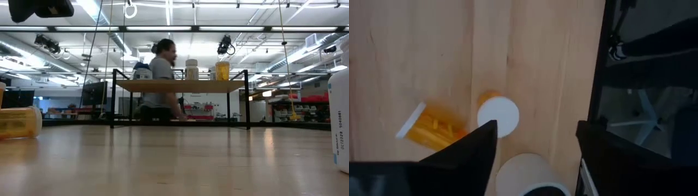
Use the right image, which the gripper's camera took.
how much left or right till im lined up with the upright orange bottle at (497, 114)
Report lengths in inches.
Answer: 1.5 inches to the left.
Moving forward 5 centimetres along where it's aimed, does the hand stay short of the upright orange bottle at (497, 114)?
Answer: Yes.
